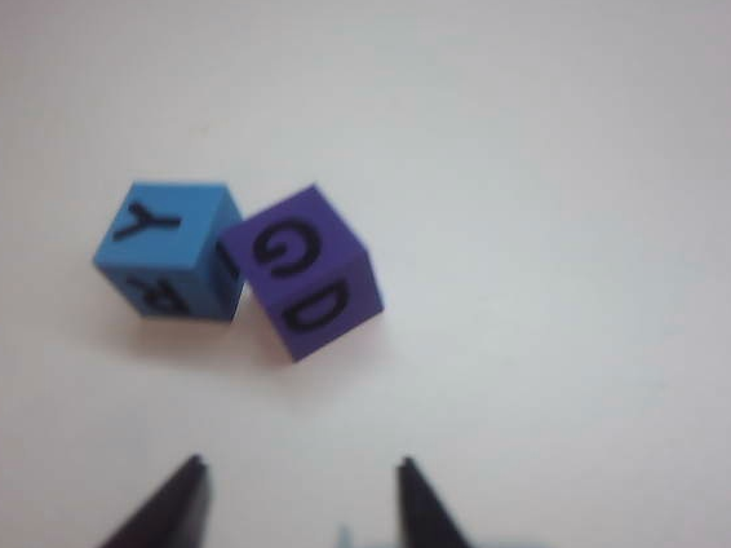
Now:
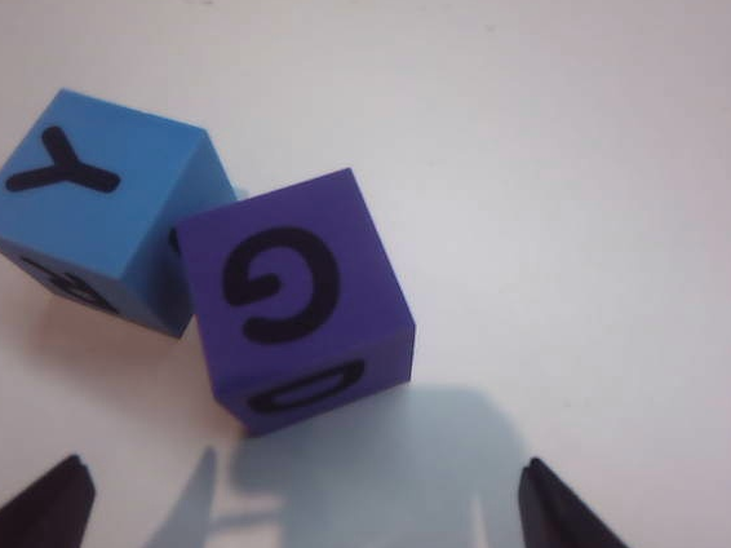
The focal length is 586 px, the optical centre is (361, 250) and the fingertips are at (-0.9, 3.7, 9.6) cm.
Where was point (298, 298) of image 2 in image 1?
[298, 252]
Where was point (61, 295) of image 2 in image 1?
[148, 315]
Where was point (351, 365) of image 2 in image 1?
[339, 285]
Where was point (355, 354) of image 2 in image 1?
[339, 274]
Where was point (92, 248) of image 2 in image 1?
[173, 256]
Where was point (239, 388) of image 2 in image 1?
[276, 306]
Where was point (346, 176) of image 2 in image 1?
[314, 187]
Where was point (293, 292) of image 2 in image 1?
[295, 250]
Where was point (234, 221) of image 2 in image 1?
[253, 225]
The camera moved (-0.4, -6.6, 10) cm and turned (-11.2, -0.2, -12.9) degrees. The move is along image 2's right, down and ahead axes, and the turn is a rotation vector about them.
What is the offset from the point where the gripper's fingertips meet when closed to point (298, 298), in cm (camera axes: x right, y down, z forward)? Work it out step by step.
In image 1: (298, 252)
Lens distortion: small
With the camera's turn undone = (298, 252) rotated by (11.2, 0.2, 12.9) degrees = (313, 123)
Shift in y = 123 − 298 = -175 px
Pixels from centre = 123 − 250 = -127 px
Depth = (focal length × move down − pixels from centre × move ahead) / shift = (586 × (-6.6) − (-127) × 10) / (-175) = (-3867.6 − (-1270)) / (-175) = -2597.6 / (-175) = 14.8 cm
Right of the camera = (x − centre x) × depth / focal length = (298 − 361) × 14.8 / 586 = -1.6 cm
Down from the camera = (y − centre y) × depth / focal length = (298 − 250) × 14.8 / 586 = 1.2 cm
From the fingertips = (right, down, depth) − fingertips = (-1.6, 1.2, 14.8) − (-0.9, 3.7, 9.6) = (-0.7, -2.5, 5.2) cm
Is that point where the fingertips would close? no
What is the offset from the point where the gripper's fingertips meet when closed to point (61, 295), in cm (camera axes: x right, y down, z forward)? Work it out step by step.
In image 1: (148, 315)
Lens distortion: small
With the camera's turn undone = (148, 315) rotated by (11.2, 0.2, 12.9) degrees = (153, 152)
Shift in y = 152 − 295 = -143 px
Pixels from centre = 152 − 250 = -98 px
Depth = (focal length × move down − pixels from centre × move ahead) / shift = (586 × (-6.6) − (-98) × 10) / (-143) = (-3867.6 − (-980)) / (-143) = -2887.6 / (-143) = 20.2 cm
Right of the camera = (x − centre x) × depth / focal length = (61 − 361) × 20.2 / 586 = -10.3 cm
Down from the camera = (y − centre y) × depth / focal length = (295 − 250) × 20.2 / 586 = 1.6 cm
From the fingertips = (right, down, depth) − fingertips = (-10.3, 1.6, 20.2) − (-0.9, 3.7, 9.6) = (-9.4, -2.1, 10.6) cm
Is that point where the fingertips would close? no
